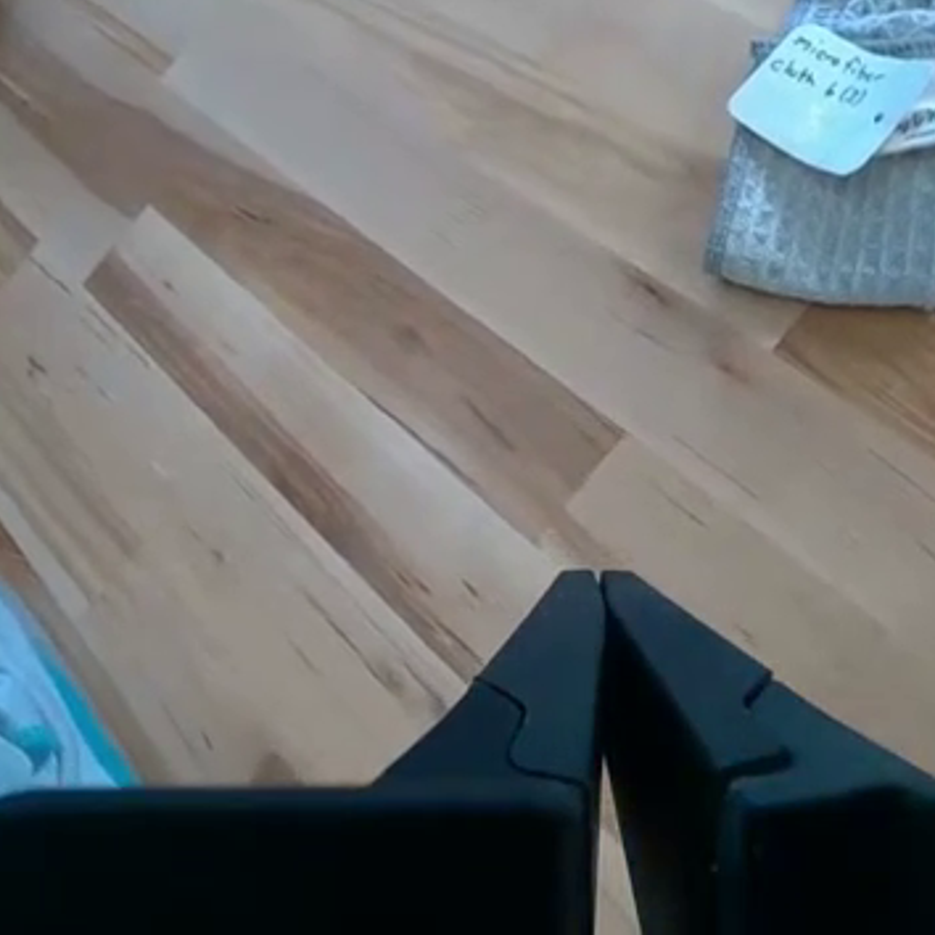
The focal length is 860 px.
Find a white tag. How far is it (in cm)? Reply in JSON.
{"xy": [830, 93], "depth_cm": 24.0}
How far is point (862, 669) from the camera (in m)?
0.220
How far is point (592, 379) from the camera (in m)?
0.268
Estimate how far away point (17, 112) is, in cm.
40.7
